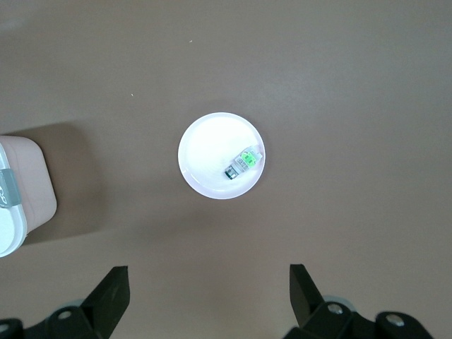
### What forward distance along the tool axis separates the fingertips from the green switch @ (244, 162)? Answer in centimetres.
41.1

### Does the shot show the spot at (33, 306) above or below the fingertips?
below

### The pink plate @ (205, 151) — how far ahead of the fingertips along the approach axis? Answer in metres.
0.433

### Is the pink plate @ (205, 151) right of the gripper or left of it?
left

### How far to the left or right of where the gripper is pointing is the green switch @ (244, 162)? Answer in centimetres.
4.8 right

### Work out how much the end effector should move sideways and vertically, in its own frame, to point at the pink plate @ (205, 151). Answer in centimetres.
3.3 left / 5.1 up

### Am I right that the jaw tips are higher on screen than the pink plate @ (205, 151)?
no

